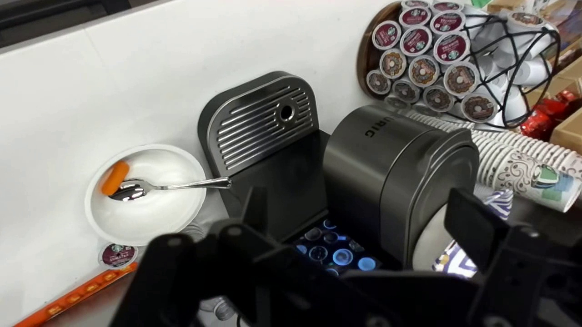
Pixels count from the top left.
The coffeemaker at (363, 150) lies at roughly 35 cm from the camera.
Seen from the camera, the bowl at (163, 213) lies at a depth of 49 cm.
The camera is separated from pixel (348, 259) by 37 cm.
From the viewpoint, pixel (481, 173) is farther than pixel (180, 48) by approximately 20 cm.
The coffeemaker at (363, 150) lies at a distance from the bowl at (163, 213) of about 31 cm.
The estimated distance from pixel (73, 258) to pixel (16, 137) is 19 cm.
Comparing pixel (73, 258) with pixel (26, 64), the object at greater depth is pixel (73, 258).
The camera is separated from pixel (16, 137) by 38 cm.
